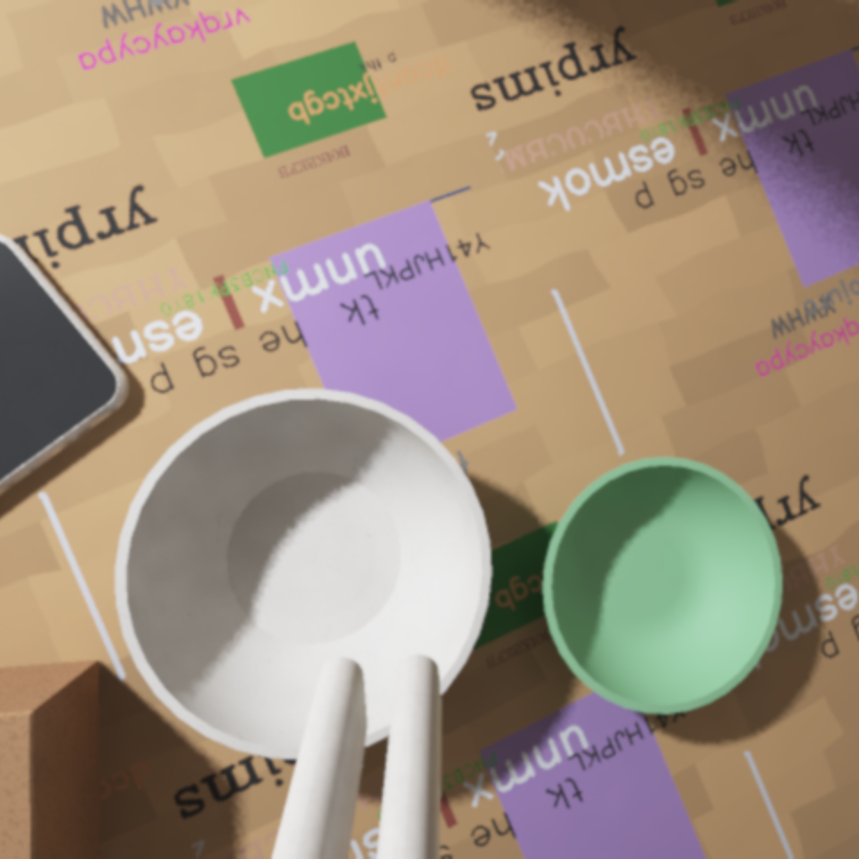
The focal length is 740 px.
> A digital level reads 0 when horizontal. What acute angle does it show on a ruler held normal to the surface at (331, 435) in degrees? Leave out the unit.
40
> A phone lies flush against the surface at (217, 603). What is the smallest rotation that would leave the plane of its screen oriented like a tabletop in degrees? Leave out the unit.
37
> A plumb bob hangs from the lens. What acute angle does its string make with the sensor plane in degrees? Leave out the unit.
83
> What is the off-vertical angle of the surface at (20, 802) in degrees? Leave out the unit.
89
